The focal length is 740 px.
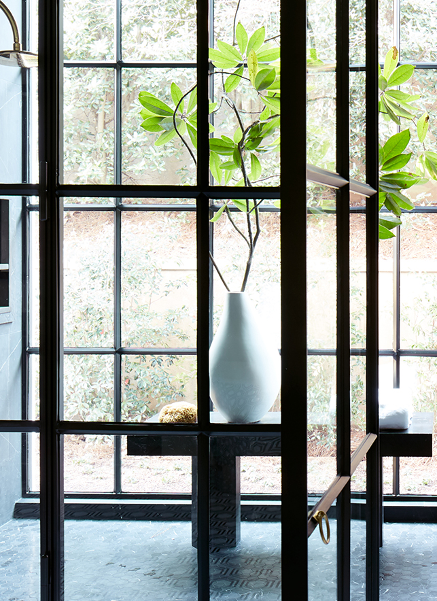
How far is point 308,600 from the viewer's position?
113 cm

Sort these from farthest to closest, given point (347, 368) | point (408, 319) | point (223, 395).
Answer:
point (408, 319) > point (223, 395) > point (347, 368)

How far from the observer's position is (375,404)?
1771 millimetres

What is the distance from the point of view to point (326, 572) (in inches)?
50.8

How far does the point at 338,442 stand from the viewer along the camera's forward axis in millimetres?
1367

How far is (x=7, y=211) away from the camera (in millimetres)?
2623

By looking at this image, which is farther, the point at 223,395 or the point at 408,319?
the point at 408,319

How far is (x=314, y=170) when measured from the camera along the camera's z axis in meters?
1.13

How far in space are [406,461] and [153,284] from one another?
187 cm

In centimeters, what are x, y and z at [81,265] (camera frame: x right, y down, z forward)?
(-40, -10, 215)

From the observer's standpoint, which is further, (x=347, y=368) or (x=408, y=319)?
(x=408, y=319)

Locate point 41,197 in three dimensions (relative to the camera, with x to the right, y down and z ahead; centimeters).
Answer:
(-49, -28, 203)

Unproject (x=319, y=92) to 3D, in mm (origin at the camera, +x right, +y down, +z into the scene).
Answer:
(166, -342, 1190)

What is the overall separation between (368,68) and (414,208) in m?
1.83

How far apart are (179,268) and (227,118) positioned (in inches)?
18.6

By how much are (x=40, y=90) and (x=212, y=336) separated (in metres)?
0.84

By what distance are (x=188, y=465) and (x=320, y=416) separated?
1.17 m

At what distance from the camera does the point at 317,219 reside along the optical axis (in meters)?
1.20

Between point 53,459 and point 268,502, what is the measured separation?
860 mm

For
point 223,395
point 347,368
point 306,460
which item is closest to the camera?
point 306,460

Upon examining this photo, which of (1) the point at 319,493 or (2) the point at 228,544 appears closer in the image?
(1) the point at 319,493

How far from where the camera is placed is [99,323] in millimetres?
2260

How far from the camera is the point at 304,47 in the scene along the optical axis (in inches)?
40.7
